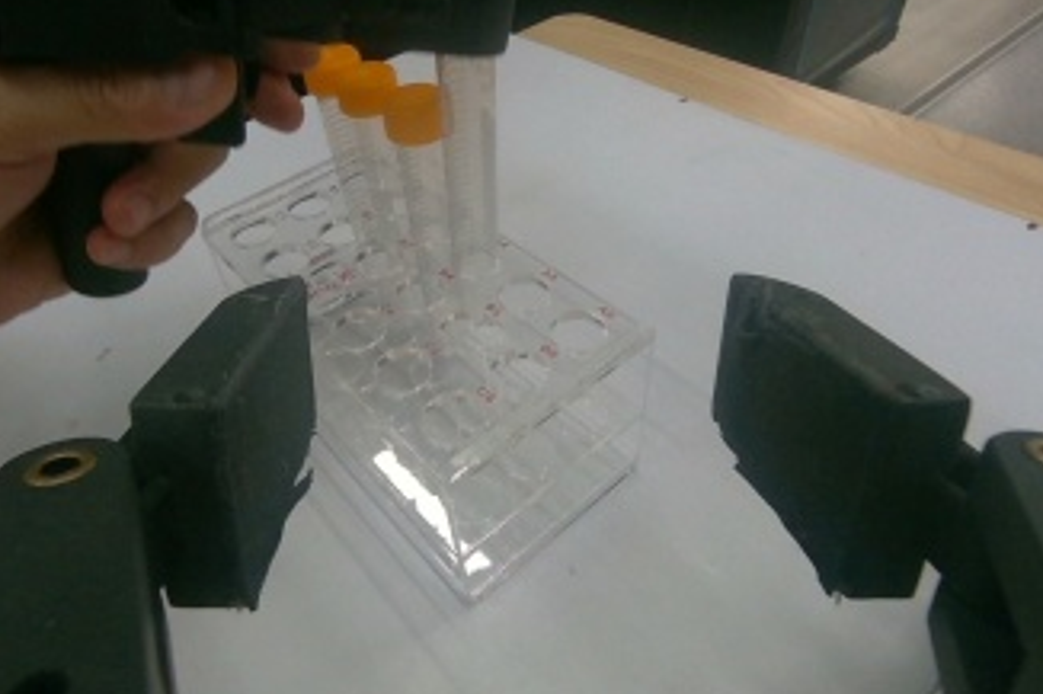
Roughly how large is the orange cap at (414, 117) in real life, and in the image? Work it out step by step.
True size ≈ 2.0 cm
Opposite edges: (414, 84), (414, 145)
Apparent size = 145 - 84 = 61 px
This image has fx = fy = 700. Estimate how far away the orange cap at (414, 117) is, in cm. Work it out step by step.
Depth = focal length × true size / apparent size = 700 × 2.0 / 61 = 23.0 cm
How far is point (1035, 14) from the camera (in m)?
2.043
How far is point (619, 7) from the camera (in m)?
1.357
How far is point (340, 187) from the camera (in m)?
0.274
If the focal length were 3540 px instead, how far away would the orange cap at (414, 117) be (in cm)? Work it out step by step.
Depth = focal length × true size / apparent size = 3540 × 2.0 / 61 = 116.1 cm
